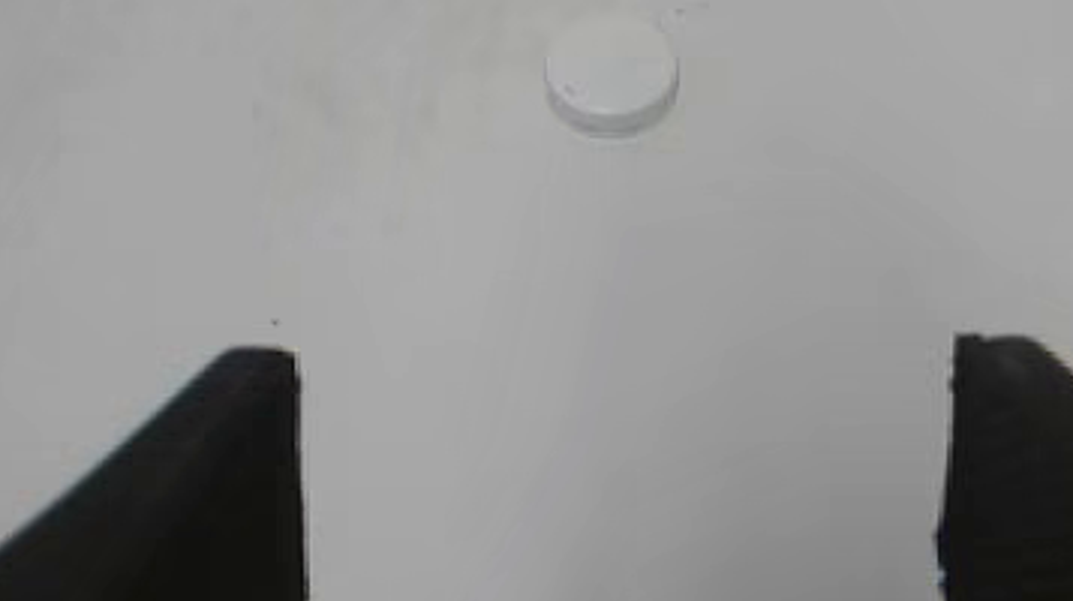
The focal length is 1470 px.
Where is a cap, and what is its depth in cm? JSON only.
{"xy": [614, 70], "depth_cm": 43.7}
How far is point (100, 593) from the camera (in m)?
0.082
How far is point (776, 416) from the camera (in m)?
0.375
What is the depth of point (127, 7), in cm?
45.1
